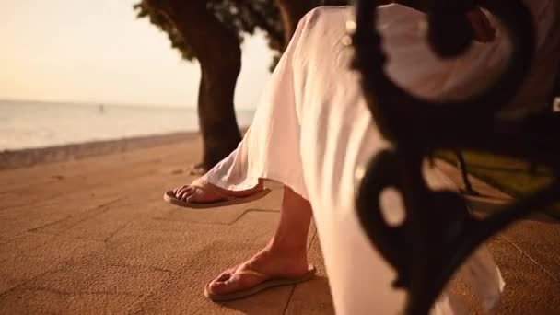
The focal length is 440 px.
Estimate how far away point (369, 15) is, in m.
0.402
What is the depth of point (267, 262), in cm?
94.4
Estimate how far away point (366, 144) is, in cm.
59.1
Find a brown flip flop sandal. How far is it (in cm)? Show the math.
Position in the image: (259, 285)
Edges: (204, 296), (315, 272)
Size in the image = sqrt((315 - 204)^2 + (296 - 272)^2) = 114 px
Real size ≈ 24.0 cm
Distance from the camera = focal length * real size / size in the image = 440 * 24.0 / 114 = 92.6 cm
